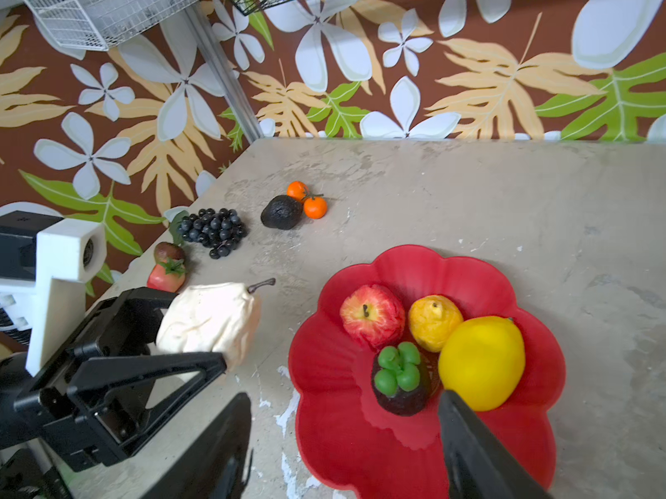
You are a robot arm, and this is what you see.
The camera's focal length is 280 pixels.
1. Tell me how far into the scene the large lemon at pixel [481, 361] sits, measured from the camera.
9.2 inches.
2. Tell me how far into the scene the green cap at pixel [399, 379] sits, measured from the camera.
9.9 inches.
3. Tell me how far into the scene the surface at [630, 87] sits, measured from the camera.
15.3 inches.
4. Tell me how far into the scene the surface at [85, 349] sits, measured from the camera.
7.5 inches.
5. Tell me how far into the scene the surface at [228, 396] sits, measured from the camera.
14.2 inches.
